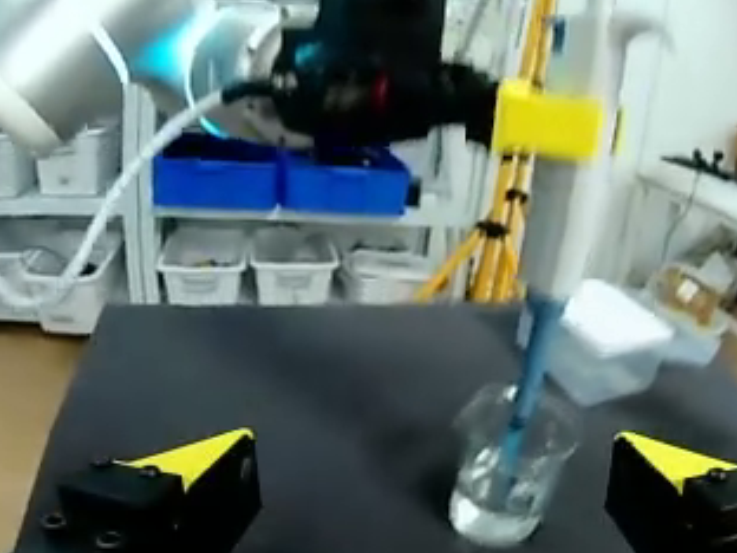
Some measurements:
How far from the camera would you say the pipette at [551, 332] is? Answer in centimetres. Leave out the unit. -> 22.0
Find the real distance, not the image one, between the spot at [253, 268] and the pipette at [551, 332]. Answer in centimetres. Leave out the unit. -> 151.6
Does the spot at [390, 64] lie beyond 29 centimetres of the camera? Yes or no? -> No
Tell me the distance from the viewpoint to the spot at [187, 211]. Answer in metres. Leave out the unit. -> 1.533
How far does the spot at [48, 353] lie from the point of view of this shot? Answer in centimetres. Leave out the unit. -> 155.4
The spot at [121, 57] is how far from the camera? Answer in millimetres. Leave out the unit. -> 262
